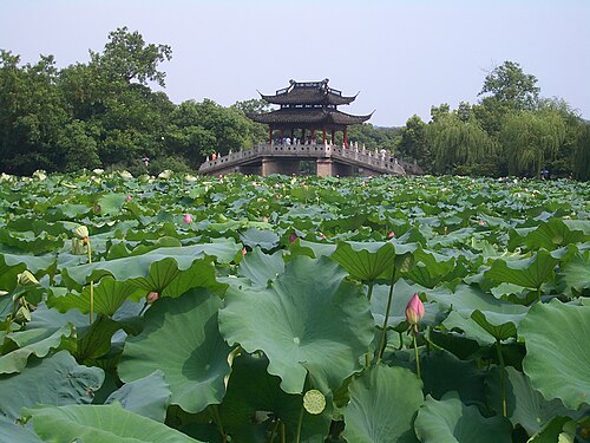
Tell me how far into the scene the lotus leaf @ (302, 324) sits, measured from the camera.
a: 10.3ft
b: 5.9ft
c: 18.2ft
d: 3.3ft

a

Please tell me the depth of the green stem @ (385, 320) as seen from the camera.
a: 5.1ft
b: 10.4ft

b

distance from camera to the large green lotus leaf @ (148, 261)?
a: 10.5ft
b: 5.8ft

a

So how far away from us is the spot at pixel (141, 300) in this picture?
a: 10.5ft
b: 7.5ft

a

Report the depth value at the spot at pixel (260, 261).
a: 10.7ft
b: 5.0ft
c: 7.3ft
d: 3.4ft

a

